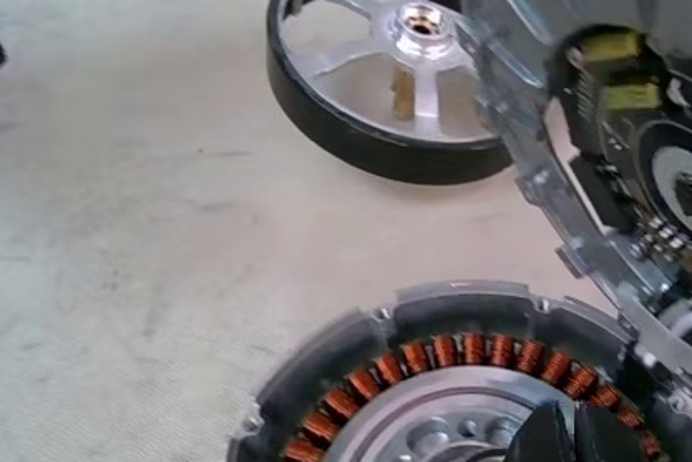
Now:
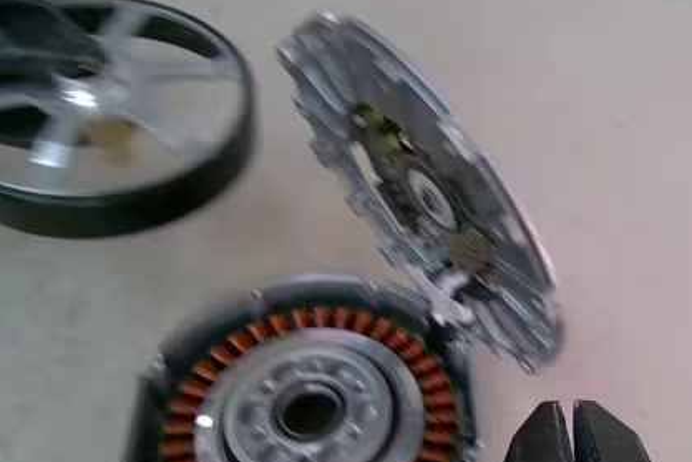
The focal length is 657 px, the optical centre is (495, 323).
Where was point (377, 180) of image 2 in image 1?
[574, 154]
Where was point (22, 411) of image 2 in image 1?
[87, 455]
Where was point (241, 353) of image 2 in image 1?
[365, 400]
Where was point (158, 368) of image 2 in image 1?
[252, 421]
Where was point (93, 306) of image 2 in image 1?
[173, 314]
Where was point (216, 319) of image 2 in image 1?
[330, 348]
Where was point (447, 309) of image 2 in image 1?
[670, 352]
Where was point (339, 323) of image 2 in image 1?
[497, 358]
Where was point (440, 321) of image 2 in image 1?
[648, 362]
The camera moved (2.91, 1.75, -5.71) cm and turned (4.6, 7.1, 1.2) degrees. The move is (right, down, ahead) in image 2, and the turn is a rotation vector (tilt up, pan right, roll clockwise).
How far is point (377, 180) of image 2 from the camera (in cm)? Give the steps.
Same point in image 1: (574, 154)
Lens distortion: small
Without the rotation = (574, 154) rotated by (-4.6, -7.1, -1.2) degrees = (489, 209)
Disparity in x = 489 - 377 = 112 px
Pixels from centre = 489 - 495 = -6 px
Depth = (focal length * move right - pixels from centre * move ahead) / disparity = (657 * 2.91 - (-6) * (-5.71)) / 112 = (1911.87 - 34.26) / 112 = 1877.61 / 112 = 16.8 cm
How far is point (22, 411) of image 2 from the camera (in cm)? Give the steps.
Same point in image 1: (87, 455)
Lens distortion: too large to triangulate
Depth by eye ≈ 18.7 cm
